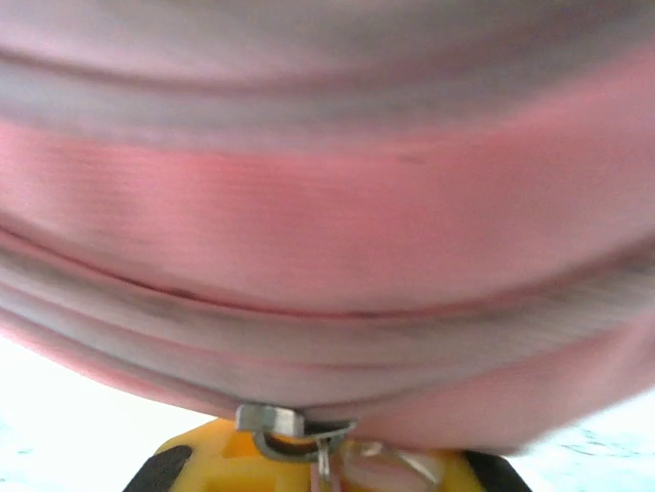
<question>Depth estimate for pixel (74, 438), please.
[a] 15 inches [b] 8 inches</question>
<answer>b</answer>
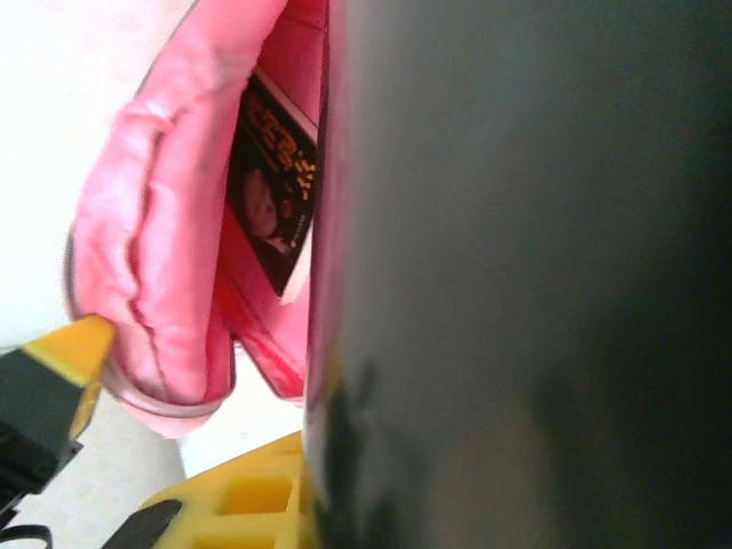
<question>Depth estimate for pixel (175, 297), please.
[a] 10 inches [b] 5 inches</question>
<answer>a</answer>
